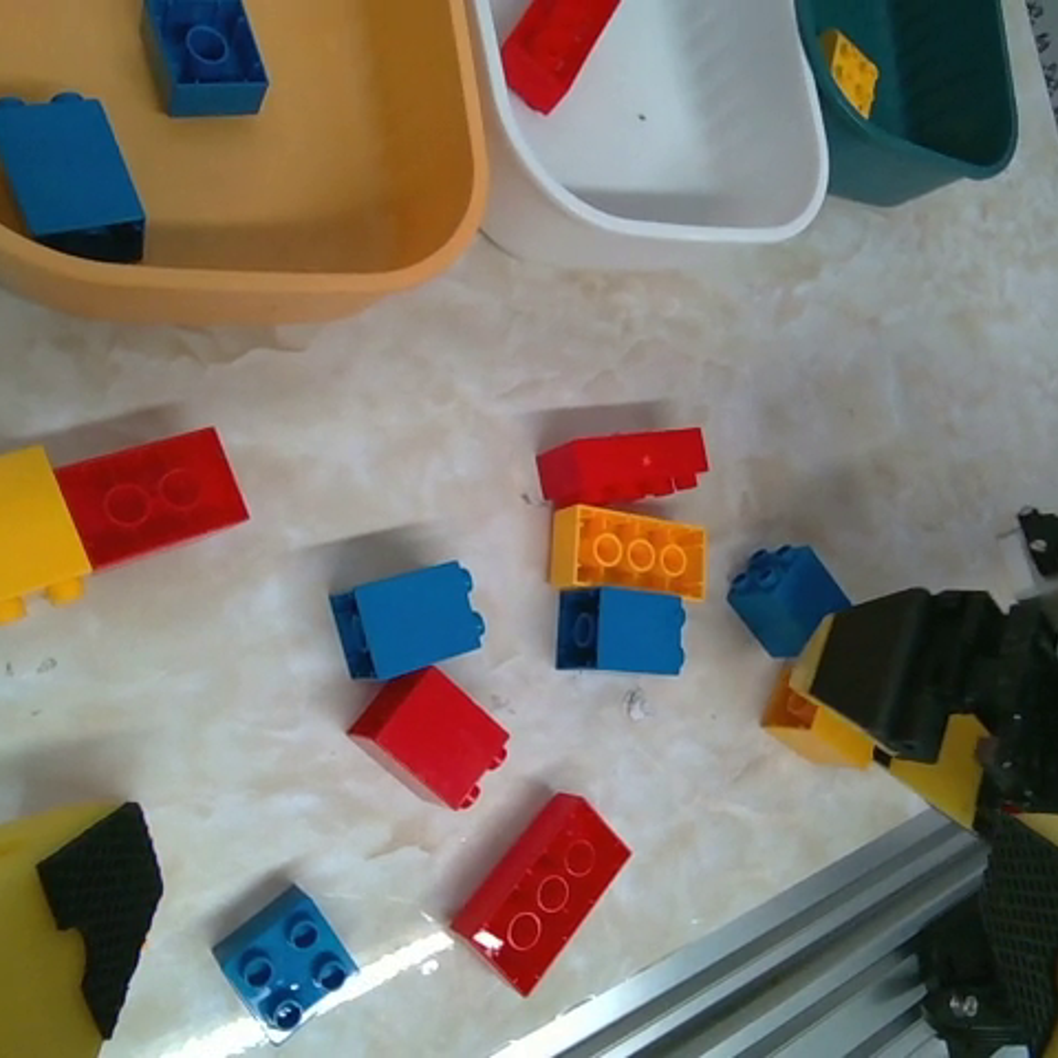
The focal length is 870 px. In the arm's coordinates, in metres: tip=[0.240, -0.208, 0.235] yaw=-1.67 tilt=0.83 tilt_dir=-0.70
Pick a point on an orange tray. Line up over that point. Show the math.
Orange tray: pixel (435, 210)
Spot straight below the gripper: (207, 754)
Error right in the image ≈ 0.051 m
Error up in the image ≈ 0.185 m
Image right, in the arm's axes = (cos(yaw), sin(yaw)) = (cos(-1.67), sin(-1.67)) = (-0.099, -0.995)
Image up, in the arm's axes = (-sin(yaw), cos(yaw)) = (0.995, -0.099)
Move = error right × image right + error up × image up = 0.051 × (-0.099, -0.995) + 0.185 × (0.995, -0.099) = (0.179, -0.069) m
Goal = tip + move = (0.240, -0.208) + (0.179, -0.069) = (0.419, -0.277) m
Length of the move = √(0.179² + (-0.069)²) = 0.192 m
Lined up already (within 0.02 m)? 0.192 ≥ 0.02, so no
